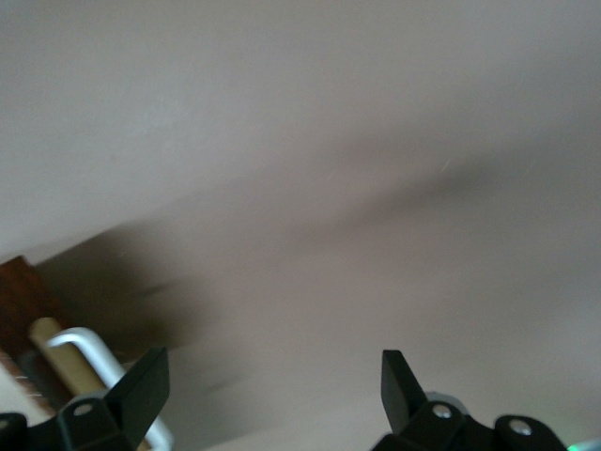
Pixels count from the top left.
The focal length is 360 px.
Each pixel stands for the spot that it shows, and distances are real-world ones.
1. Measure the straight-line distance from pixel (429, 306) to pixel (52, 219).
About 482 millimetres.
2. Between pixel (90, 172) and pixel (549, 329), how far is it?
About 606 millimetres.
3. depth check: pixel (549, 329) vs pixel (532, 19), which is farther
Pixel (549, 329).
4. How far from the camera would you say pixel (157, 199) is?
About 429 millimetres.
